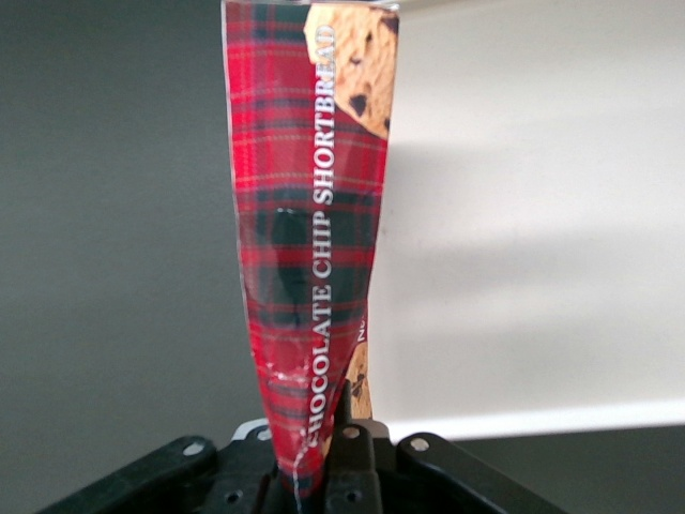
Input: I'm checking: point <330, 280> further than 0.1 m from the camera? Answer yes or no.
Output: No
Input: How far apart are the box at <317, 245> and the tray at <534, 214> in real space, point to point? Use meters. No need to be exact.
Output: Roughly 0.21 m
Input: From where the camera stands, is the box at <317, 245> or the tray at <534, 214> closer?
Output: The box
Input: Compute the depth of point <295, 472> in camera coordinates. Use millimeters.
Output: Roughly 91 mm
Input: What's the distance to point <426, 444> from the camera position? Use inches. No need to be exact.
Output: Roughly 4 in
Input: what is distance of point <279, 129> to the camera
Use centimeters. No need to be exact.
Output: Roughly 8 cm
